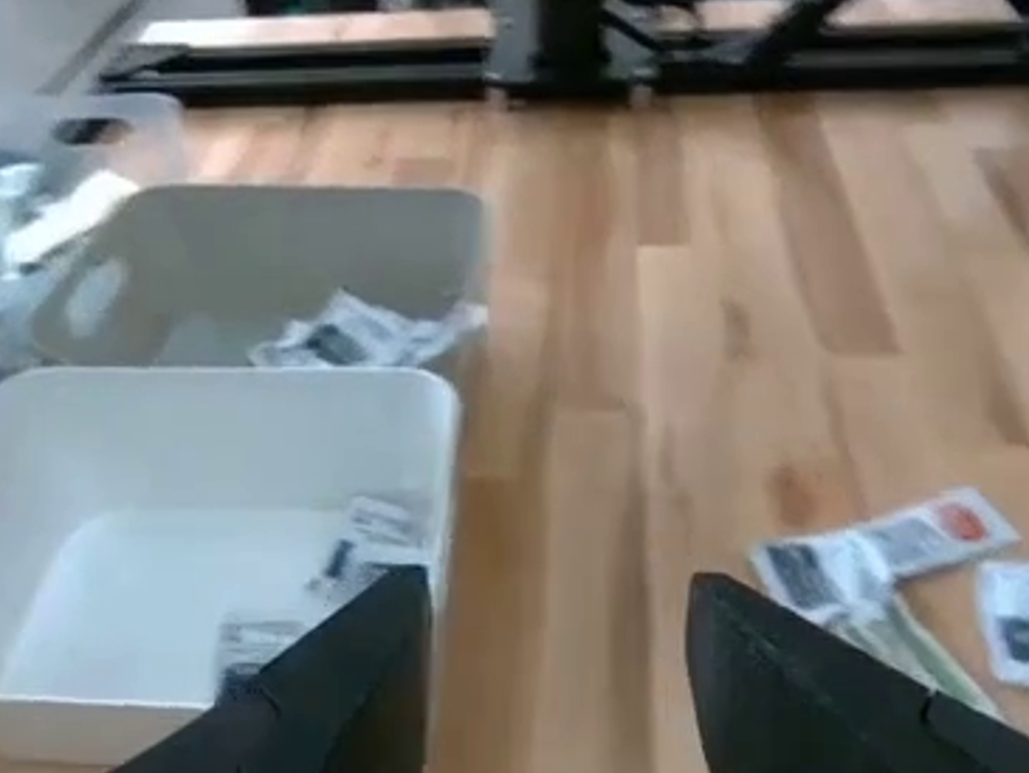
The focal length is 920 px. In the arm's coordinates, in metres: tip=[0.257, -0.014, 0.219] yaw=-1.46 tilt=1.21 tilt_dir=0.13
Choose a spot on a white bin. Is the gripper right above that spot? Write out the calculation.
White bin: at (167, 478)
Where the gripper would land: below the image
Error right in the image ≈ -0.162 m
Error up in the image ≈ 0.230 m
Image right, in the arm's axes = (cos(yaw), sin(yaw)) = (cos(-1.46), sin(-1.46)) = (0.111, -0.994)
Image up, in the arm's axes = (-sin(yaw), cos(yaw)) = (0.994, 0.111)
Move = error right * image right + error up * image up = -0.162 * (0.111, -0.994) + 0.230 * (0.994, 0.111) = (0.211, 0.187) m
Goal = tip + move = (0.257, -0.014) + (0.211, 0.187) = (0.468, 0.173) m
Length of the move = sqrt(0.211^2 + 0.187^2) = 0.282 m
Lined up (within 0.02 m)? 0.282 >= 0.02, so no
